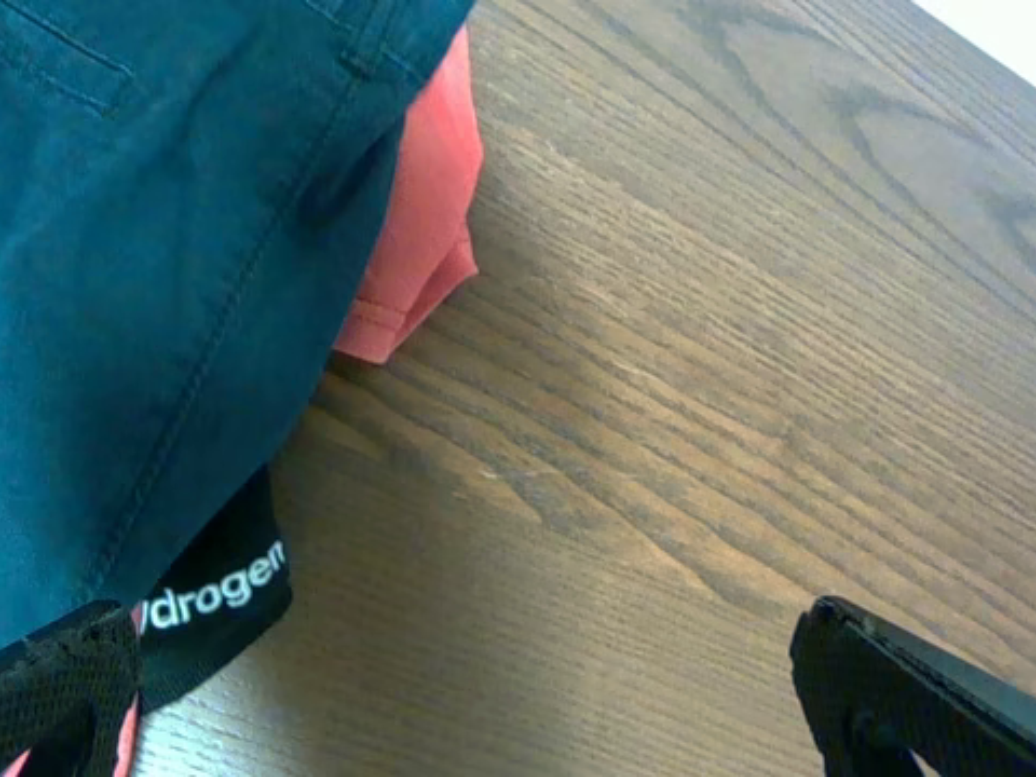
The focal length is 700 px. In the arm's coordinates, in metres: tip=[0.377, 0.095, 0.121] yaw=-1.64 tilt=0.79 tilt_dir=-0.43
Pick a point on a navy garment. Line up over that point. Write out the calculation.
Navy garment: at (83, 173)
Spot straight below the gripper: (320, 605)
Error right in the image ≈ -0.075 m
Error up in the image ≈ 0.106 m
Image right, in the arm's axes = (cos(yaw), sin(yaw)) = (cos(-1.64), sin(-1.64)) = (-0.069, -0.998)
Image up, in the arm's axes = (-sin(yaw), cos(yaw)) = (0.998, -0.069)
Move = error right × image right + error up × image up = -0.075 × (-0.069, -0.998) + 0.106 × (0.998, -0.069) = (0.111, 0.068) m
Goal = tip + move = (0.377, 0.095) + (0.111, 0.068) = (0.488, 0.163) m
Distance to move = √(0.111² + 0.068²) = 0.130 m
Lined up already (within 0.02 m)? 0.130 ≥ 0.02, so no
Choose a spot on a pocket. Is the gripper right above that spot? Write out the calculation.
Pocket: at (35, 39)
Spot straight below the gripper: (320, 605)
Error right in the image ≈ -0.091 m
Error up in the image ≈ 0.144 m
Image right, in the arm's axes = (cos(yaw), sin(yaw)) = (cos(-1.64), sin(-1.64)) = (-0.069, -0.998)
Image up, in the arm's axes = (-sin(yaw), cos(yaw)) = (0.998, -0.069)
Move = error right × image right + error up × image up = -0.091 × (-0.069, -0.998) + 0.144 × (0.998, -0.069) = (0.150, 0.081) m
Goal = tip + move = (0.377, 0.095) + (0.150, 0.081) = (0.527, 0.176) m
Distance to move = √(0.150² + 0.081²) = 0.170 m
Lined up (within 0.02 m)? 0.170 ≥ 0.02, so no
